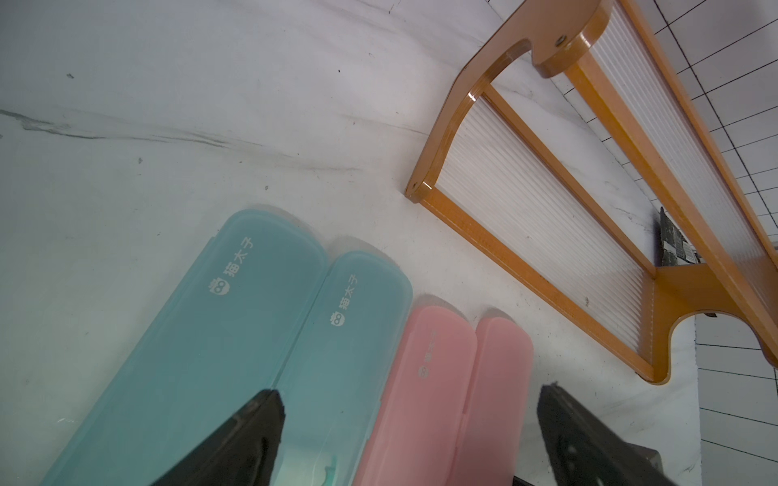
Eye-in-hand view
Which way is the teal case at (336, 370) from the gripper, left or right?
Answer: left
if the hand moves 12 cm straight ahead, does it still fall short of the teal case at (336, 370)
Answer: No.
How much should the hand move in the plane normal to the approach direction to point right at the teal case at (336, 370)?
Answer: Left: 4.5 cm / down: 7.6 cm.
